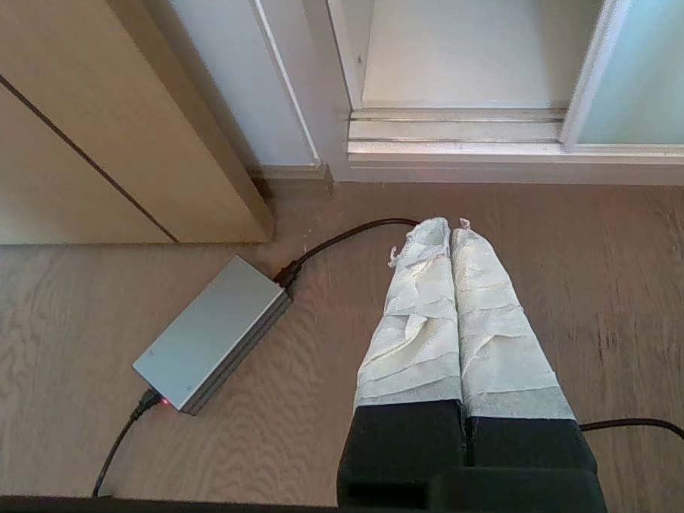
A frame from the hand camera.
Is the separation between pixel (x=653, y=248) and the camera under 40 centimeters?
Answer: no
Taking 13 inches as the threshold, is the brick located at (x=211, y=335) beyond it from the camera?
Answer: yes
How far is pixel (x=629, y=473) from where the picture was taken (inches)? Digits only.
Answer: 23.9
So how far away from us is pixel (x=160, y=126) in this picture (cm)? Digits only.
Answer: 55.1
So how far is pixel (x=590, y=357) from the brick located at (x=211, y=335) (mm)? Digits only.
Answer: 544
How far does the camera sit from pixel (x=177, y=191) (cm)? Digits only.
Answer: 67.7
